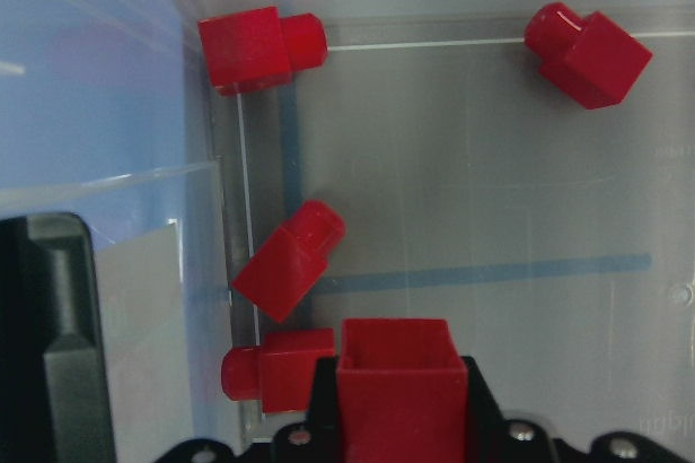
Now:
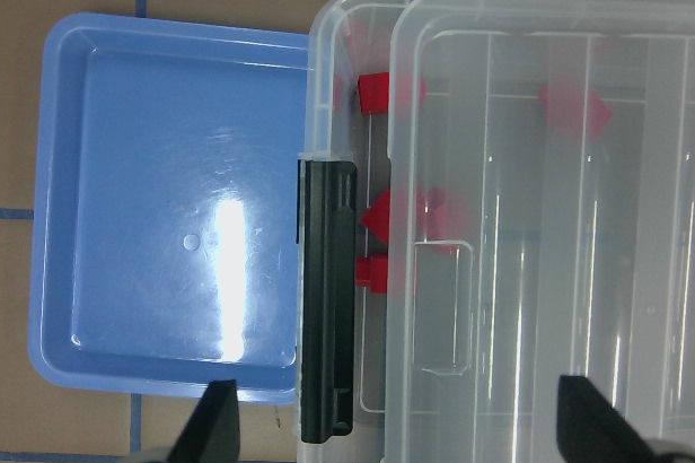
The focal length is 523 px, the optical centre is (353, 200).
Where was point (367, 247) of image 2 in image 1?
[257, 325]
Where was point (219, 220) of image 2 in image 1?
out of view
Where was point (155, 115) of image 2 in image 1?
out of view
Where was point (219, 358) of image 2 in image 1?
out of view
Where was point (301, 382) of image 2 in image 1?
out of view
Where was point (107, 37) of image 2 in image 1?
out of view
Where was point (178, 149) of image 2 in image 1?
out of view
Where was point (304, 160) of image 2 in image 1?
out of view
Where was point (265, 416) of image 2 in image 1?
out of view
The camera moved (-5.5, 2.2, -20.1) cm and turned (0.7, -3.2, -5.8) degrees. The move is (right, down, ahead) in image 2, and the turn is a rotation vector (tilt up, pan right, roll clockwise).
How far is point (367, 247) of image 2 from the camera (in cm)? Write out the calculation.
In image 1: (257, 325)
Lens distortion: small
Without the rotation = (257, 325) rotated by (-0.7, 3.2, 5.8) degrees = (274, 322)
Shift in x = 274 - 367 = -93 px
Pixels from centre = 274 - 353 = -79 px
Depth = (focal length * move right - pixels from centre * move ahead) / shift = (523 * (-5.5) - (-79) * (-20.1)) / (-93) = (-2876.5 - 1587.9) / (-93) = -4464.4 / (-93) = 48.0 cm
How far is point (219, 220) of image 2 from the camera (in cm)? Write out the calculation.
In image 1: out of view, so can't triangulate
Depth ≈ 49.0 cm
